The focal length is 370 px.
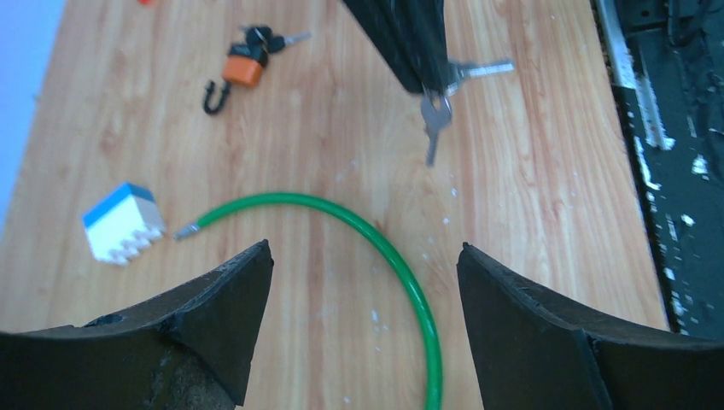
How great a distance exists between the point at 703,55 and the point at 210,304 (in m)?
0.397

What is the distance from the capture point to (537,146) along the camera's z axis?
1.027 feet

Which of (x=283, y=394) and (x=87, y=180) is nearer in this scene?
(x=283, y=394)

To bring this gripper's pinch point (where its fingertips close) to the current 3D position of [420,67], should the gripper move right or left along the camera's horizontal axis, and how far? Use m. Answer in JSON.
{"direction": "right", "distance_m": 0.018}

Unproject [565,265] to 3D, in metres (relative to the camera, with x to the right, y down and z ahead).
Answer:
(0.152, 0.044, 0.283)

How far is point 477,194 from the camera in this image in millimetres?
316

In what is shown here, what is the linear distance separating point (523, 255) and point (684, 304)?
0.109m

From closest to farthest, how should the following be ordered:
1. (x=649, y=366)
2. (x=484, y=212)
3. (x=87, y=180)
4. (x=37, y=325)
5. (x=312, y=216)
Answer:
(x=649, y=366)
(x=484, y=212)
(x=312, y=216)
(x=37, y=325)
(x=87, y=180)

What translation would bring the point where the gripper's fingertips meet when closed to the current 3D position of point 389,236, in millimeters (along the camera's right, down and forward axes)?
(20, 7, 178)

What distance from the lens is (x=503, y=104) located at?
33.2 centimetres

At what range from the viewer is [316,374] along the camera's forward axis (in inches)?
12.26

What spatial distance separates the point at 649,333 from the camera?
0.228 ft

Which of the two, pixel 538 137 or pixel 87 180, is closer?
pixel 538 137

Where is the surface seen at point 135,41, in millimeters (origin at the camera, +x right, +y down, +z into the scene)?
(-320, -229, 500)

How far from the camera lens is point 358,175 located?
1.153ft

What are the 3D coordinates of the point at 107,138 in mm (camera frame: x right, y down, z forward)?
(-330, -88, 462)

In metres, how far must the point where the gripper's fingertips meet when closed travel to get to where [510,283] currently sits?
0.062

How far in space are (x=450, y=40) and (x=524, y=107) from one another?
104mm

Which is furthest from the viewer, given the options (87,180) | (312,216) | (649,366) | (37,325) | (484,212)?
(87,180)

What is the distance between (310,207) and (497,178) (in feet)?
0.567

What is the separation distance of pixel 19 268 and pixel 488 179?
1.798ft

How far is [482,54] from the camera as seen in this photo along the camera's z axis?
351 mm

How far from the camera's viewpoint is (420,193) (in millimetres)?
330

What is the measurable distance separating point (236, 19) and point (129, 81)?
0.167m

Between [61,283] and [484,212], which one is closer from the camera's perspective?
[484,212]

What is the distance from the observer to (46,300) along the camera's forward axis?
415 millimetres

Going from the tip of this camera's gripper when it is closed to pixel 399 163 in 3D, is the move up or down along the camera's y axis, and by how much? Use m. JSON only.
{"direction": "up", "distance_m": 0.059}
